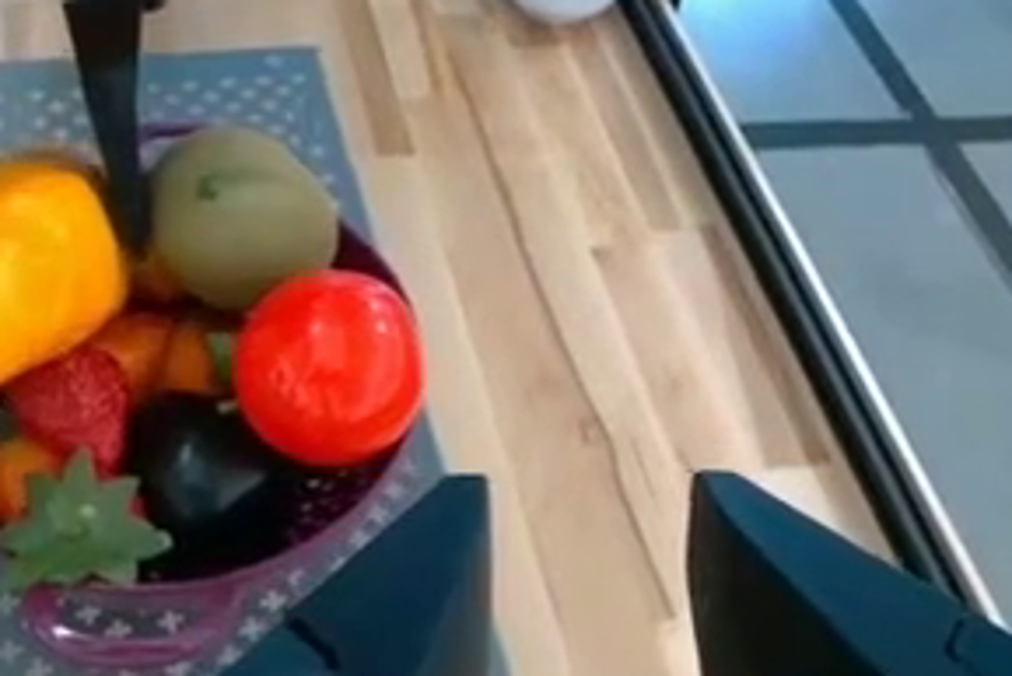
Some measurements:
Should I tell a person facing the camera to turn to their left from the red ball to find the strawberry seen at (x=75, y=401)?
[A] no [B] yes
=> A
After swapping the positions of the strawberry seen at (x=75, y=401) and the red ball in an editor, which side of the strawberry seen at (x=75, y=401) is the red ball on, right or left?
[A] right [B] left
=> B
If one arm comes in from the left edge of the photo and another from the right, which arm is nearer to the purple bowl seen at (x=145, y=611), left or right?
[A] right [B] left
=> B
